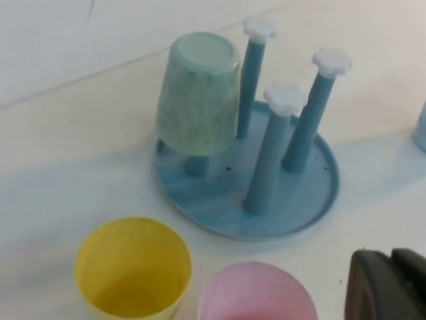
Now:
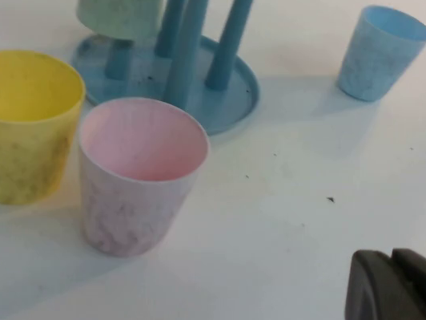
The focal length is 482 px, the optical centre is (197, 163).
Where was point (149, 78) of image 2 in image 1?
[227, 168]
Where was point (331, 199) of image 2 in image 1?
hidden
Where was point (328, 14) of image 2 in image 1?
[394, 43]
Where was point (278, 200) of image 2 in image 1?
hidden
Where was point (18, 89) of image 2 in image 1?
[127, 252]
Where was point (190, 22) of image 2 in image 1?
[271, 145]
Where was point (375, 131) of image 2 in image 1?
out of view
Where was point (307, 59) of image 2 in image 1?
[379, 111]
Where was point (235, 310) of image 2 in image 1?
out of view
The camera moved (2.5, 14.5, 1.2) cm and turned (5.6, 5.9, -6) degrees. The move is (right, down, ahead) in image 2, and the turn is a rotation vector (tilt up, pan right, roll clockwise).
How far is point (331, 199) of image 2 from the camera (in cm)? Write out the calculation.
In image 1: hidden, so can't triangulate
Estimated depth ≈ 42.1 cm
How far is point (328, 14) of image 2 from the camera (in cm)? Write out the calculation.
In image 1: (394, 43)
Lens distortion: small
Without the rotation = (394, 43) rotated by (-5.6, -5.9, 6) degrees = (344, 113)
Shift in y = 113 - 14 = 99 px
Pixels from centre = 113 - 163 = -50 px
Depth = (focal length * move down - pixels from centre * move ahead) / shift = (482 * 14.5 - (-50) * 1.2) / 99 = (6989 - (-60)) / 99 = 7049 / 99 = 71.2 cm
